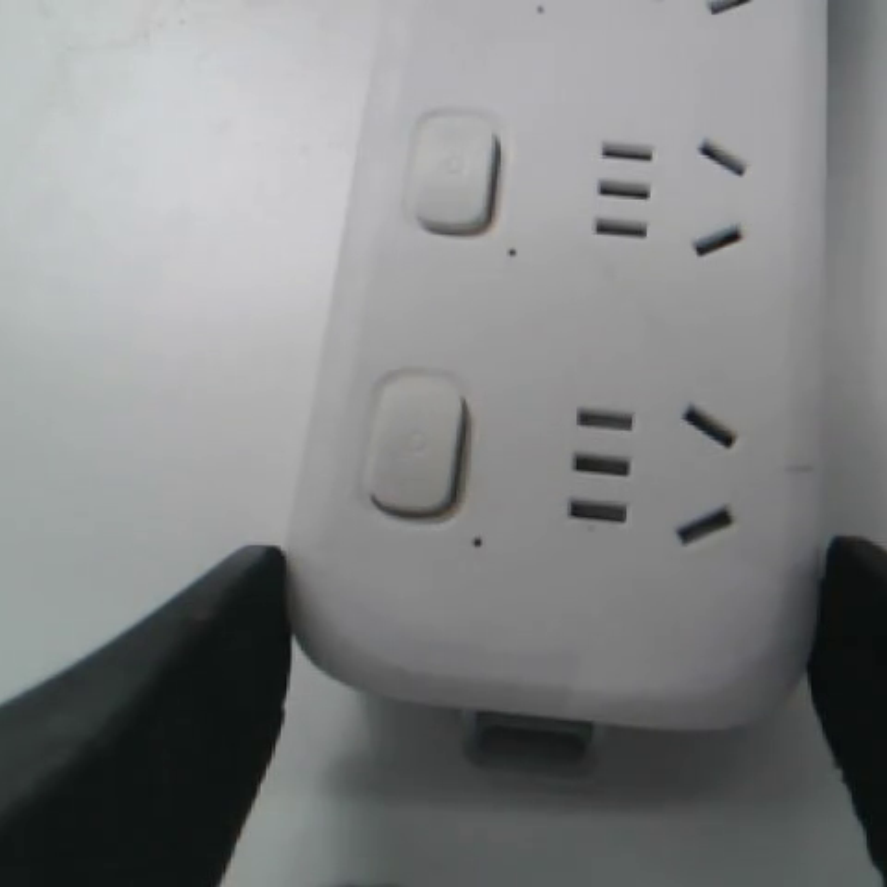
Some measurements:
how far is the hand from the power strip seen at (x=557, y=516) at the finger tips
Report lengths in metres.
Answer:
Close to 0.025 metres.
